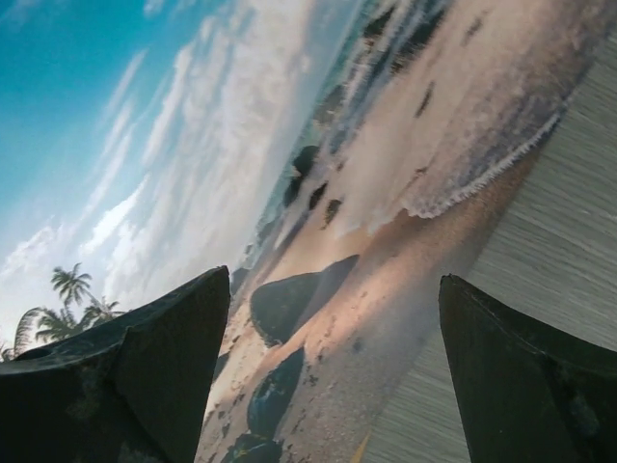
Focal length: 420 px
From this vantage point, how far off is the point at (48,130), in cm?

22.1 centimeters from the camera.

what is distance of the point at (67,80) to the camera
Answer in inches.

The depth is 8.4 inches.

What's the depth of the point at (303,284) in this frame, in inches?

8.9 inches from the camera.

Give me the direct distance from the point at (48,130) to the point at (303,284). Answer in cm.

15.2 centimeters or so.

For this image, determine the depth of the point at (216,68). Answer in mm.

Estimated at 204 millimeters.

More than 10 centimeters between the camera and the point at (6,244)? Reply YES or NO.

YES

